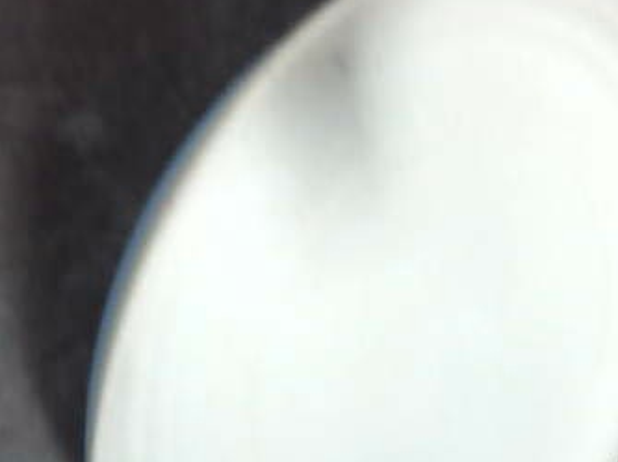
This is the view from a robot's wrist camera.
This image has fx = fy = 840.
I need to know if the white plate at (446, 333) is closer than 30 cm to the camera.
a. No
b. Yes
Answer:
b.
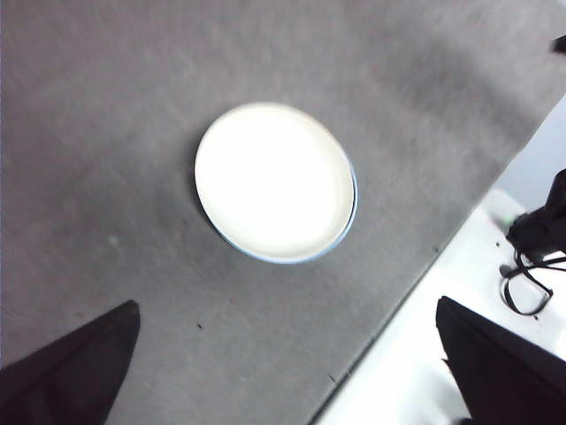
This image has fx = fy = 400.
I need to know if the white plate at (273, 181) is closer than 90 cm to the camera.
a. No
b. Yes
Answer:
b.
